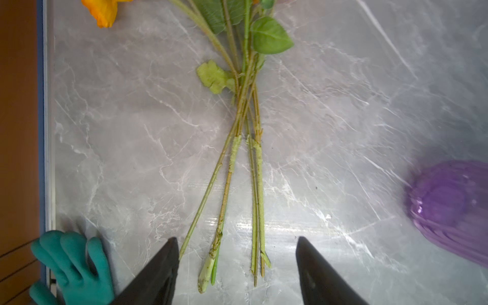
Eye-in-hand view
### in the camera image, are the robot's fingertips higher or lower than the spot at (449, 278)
Higher

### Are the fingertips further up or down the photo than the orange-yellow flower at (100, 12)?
Down

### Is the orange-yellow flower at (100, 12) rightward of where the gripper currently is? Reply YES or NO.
NO

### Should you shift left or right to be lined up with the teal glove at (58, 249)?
Left

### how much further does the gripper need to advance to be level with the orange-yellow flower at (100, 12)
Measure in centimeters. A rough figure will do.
18 centimeters

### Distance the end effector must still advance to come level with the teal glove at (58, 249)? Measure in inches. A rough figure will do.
3 inches

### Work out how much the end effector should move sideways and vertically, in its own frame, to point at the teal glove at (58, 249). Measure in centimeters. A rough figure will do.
24 centimeters left, 13 centimeters down

